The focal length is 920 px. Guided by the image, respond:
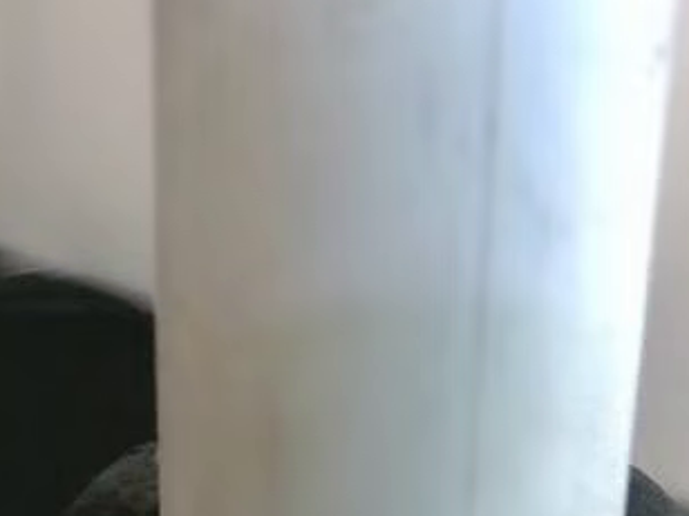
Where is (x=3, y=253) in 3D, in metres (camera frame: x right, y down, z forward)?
(-0.312, -0.004, 0.818)

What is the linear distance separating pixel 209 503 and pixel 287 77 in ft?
0.089

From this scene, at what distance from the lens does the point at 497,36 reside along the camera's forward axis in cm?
5.5

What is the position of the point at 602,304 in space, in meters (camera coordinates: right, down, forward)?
(0.016, 0.003, 0.058)

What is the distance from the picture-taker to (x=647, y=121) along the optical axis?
6.0 centimetres

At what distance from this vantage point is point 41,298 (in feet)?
2.542

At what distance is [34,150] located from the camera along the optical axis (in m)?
0.769

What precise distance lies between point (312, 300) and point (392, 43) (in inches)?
0.61

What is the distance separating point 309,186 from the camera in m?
0.055

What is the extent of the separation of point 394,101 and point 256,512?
0.026 meters

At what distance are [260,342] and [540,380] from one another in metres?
0.017

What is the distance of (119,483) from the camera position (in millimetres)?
73

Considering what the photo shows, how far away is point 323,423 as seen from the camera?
2.14 inches

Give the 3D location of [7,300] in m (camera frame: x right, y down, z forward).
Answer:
(-0.291, 0.036, 0.771)

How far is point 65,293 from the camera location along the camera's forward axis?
0.780 meters

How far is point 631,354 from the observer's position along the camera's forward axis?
6.1 centimetres

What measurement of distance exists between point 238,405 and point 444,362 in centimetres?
1.3

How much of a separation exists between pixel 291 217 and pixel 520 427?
0.019 metres
